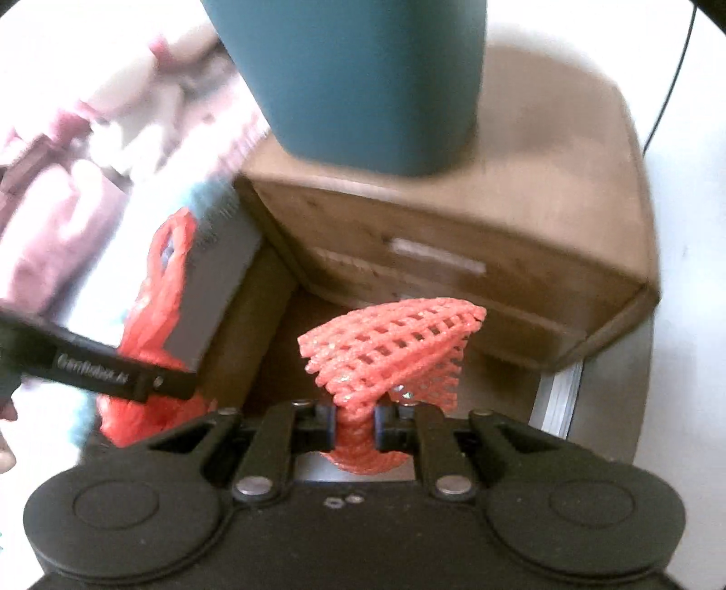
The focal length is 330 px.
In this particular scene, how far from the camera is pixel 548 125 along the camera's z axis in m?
0.33

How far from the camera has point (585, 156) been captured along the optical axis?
1.012ft

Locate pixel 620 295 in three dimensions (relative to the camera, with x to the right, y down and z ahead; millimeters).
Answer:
(300, -13, 284)

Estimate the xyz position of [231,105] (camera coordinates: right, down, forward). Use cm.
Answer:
(-17.4, -30.1, 41.9)

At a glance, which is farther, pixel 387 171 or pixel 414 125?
pixel 387 171

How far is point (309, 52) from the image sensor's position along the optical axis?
0.20m

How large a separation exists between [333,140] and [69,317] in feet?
1.26

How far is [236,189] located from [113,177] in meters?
0.19

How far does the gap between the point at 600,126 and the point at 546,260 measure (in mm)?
258

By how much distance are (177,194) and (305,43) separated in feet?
0.86

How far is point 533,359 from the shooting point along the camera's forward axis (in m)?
0.58

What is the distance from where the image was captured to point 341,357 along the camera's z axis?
0.12m

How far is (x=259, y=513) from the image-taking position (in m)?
0.05

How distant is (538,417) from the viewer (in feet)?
1.88

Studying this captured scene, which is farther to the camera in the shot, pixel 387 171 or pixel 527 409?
pixel 527 409

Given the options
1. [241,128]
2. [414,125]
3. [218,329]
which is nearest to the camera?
[414,125]

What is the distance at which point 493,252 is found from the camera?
341 millimetres
